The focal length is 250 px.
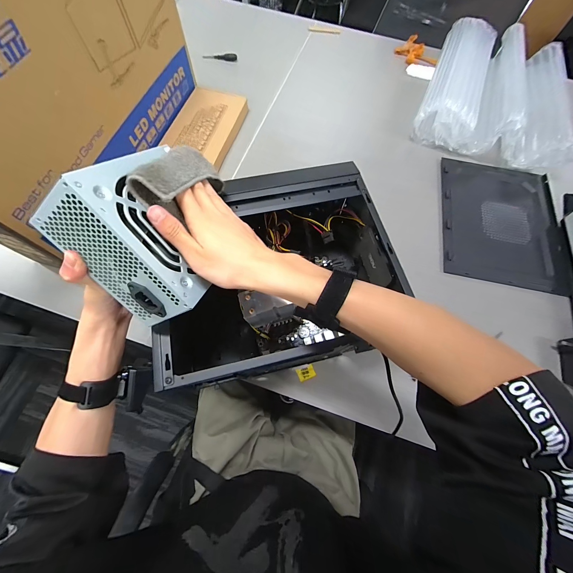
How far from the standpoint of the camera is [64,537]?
0.268 meters

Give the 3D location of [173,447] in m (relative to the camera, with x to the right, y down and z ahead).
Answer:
(-0.270, 0.384, 0.606)

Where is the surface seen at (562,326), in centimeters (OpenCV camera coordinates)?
(53.7, 7.7, 49.4)

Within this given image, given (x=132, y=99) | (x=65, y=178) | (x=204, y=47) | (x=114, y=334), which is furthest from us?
(x=204, y=47)

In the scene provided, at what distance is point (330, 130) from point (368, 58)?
33.5cm

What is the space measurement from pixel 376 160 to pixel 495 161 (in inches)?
11.66

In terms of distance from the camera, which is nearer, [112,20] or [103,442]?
[103,442]

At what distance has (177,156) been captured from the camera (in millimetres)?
288

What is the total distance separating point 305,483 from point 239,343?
332 millimetres

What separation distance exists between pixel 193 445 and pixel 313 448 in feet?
0.953

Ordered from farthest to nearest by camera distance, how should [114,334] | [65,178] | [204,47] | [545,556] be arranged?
[204,47]
[114,334]
[65,178]
[545,556]

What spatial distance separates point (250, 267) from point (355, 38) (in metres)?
1.046

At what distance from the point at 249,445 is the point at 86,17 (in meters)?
0.832

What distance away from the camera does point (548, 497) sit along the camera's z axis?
0.524 feet

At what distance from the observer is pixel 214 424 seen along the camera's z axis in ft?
2.004

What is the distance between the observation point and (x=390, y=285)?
40.0 centimetres

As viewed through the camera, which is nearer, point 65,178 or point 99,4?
point 65,178

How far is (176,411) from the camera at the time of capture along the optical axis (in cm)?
107.5

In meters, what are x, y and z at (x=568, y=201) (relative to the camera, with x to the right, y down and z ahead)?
(0.666, -0.200, 0.599)

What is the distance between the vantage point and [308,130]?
0.723 meters

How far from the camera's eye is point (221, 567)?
11.78 inches

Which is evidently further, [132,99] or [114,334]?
[132,99]

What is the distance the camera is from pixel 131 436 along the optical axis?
102.7 cm
